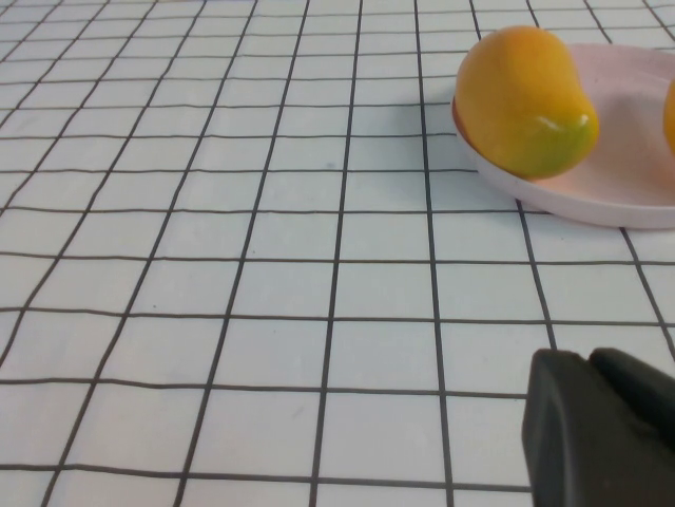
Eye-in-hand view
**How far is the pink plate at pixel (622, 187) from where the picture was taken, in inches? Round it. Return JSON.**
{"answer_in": 14}

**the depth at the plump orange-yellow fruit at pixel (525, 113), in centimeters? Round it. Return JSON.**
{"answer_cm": 33}

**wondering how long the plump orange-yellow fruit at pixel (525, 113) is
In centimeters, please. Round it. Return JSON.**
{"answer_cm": 9}

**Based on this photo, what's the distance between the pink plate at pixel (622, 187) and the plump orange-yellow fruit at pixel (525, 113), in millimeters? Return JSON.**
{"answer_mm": 72}

